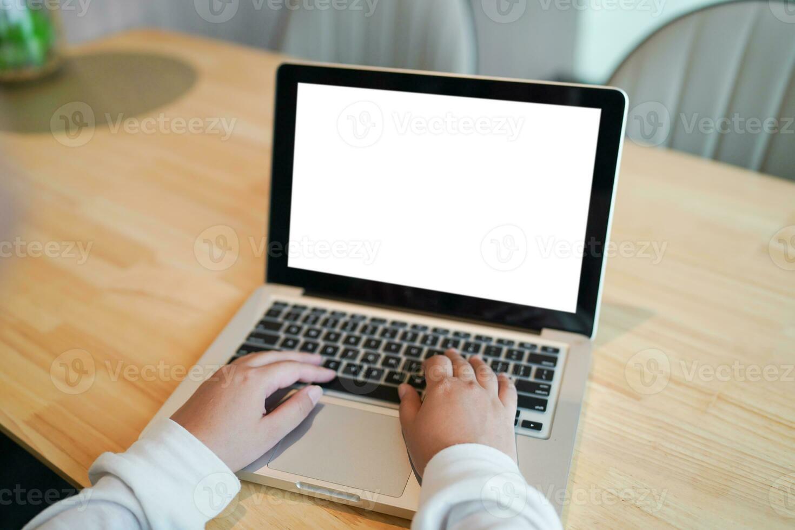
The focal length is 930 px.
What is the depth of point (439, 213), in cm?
84.5
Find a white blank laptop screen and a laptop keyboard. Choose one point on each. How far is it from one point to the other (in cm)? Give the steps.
White blank laptop screen: at (442, 193), depth ≈ 84.1 cm
Laptop keyboard: at (398, 353), depth ≈ 82.0 cm
Difference in the image plane ≈ 14.8 cm
Depth difference = 84.1 - 82.0 = 2.1 cm
Total distance = √(difference in the image plane² + depth difference²) = √(14.8² + 2.1²) = 14.9 cm
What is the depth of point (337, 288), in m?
0.883
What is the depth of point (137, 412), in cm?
80.3
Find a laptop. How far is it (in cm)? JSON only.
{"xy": [429, 260], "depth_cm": 85.6}
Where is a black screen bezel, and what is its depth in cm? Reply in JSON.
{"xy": [424, 296], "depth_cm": 86.0}
